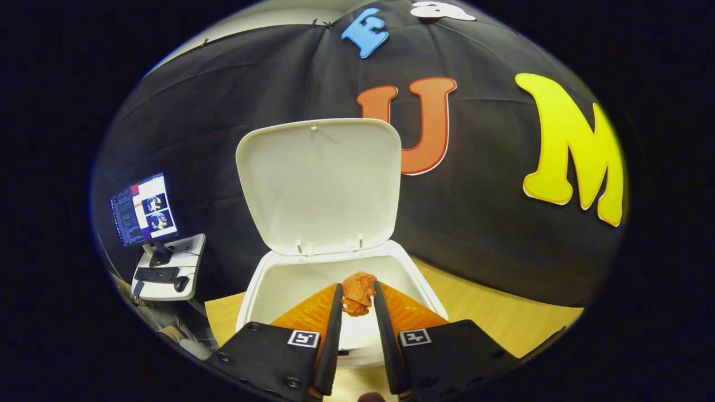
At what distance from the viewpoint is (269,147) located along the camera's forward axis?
174mm

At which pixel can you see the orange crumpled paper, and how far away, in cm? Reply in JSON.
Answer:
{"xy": [357, 293], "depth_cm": 12.9}

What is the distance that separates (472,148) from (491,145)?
46 millimetres

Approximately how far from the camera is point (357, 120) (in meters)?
0.177

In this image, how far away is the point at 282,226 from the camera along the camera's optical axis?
0.229 metres

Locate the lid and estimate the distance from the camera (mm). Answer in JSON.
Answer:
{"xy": [318, 184], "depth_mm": 210}

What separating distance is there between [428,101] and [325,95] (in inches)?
17.50

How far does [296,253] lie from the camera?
0.823 feet

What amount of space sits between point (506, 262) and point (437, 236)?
236 millimetres

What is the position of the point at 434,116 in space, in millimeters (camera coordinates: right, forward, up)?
(187, 356, 250)

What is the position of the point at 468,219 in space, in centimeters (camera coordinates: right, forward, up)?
(26.2, 36.5, -3.5)

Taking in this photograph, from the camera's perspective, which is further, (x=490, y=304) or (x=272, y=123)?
(x=272, y=123)

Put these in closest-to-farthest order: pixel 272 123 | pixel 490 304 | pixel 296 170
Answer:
pixel 296 170 < pixel 490 304 < pixel 272 123

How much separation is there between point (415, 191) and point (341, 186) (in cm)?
26.1

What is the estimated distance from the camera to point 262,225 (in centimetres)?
22.0

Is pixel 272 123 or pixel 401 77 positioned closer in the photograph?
pixel 401 77

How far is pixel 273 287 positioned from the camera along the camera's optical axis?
9.06 inches

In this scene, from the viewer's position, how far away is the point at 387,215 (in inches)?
9.82

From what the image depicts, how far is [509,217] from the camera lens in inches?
12.24

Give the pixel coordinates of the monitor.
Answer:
(142, 207)
